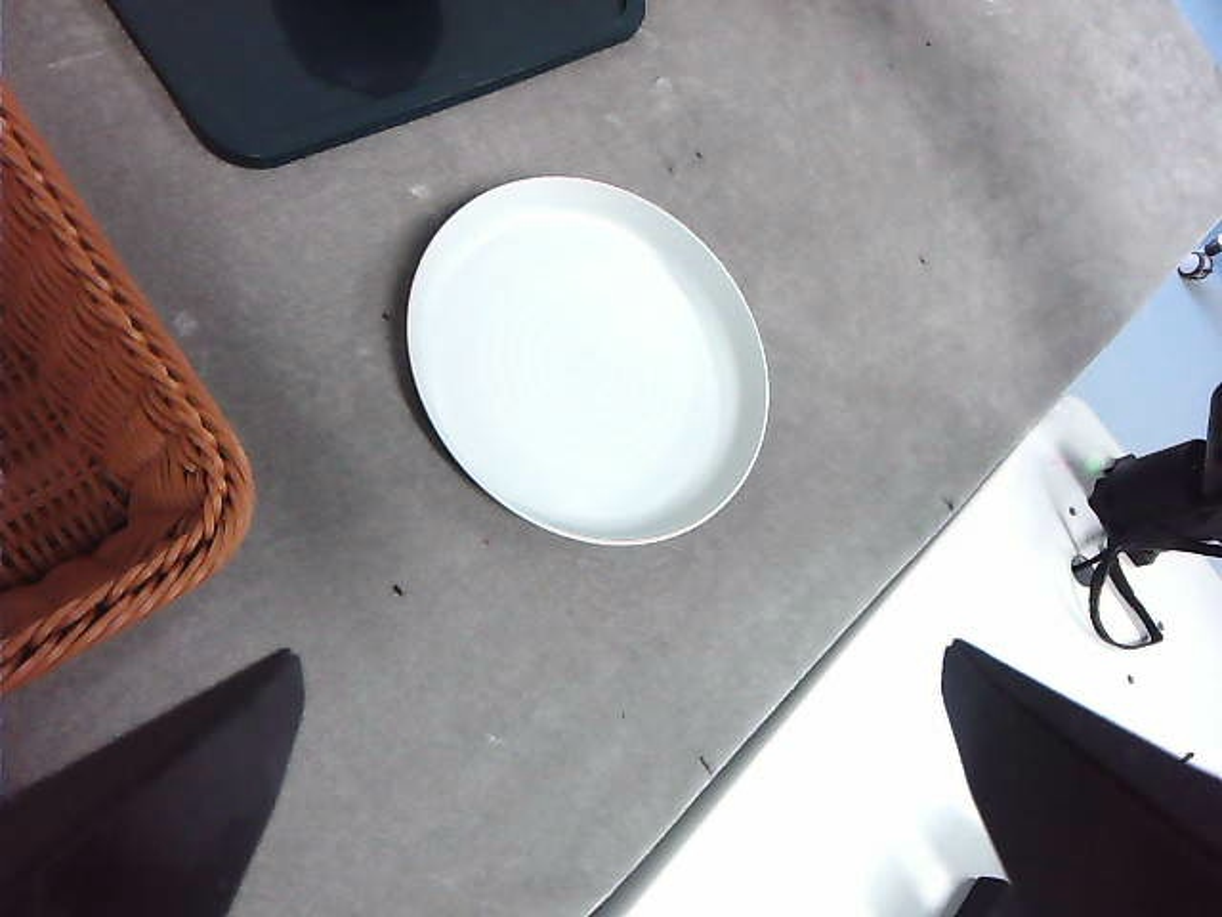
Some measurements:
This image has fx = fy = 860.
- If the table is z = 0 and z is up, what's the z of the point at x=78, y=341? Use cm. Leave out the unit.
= 4.2
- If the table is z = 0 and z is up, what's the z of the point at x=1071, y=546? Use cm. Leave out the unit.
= 0.0
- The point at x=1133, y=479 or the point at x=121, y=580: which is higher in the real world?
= point at x=121, y=580
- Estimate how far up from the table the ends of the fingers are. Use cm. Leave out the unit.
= 24.9
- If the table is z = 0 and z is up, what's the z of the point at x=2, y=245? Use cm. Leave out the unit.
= 3.5
